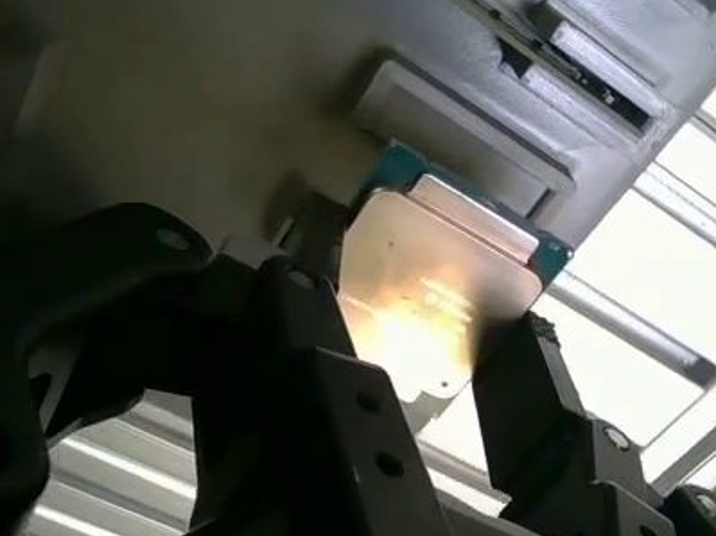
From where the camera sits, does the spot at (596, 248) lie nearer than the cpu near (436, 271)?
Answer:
Nope.
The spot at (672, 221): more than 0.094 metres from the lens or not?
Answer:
Yep.
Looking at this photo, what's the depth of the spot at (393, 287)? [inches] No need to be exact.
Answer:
6 inches.
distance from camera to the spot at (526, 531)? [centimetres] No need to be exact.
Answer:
9 centimetres.
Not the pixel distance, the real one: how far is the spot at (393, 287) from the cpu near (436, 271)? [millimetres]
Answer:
9 millimetres.
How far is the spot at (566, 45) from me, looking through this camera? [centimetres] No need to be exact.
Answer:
15 centimetres.
